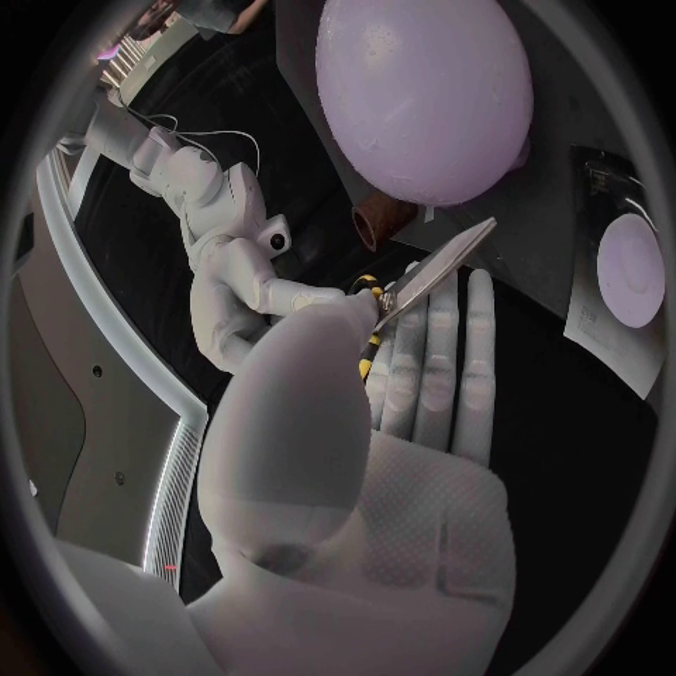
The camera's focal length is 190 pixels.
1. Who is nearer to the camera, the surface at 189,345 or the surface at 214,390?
the surface at 189,345
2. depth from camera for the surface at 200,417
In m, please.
approximately 1.20 m
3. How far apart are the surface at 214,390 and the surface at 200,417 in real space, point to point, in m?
approximately 0.22 m
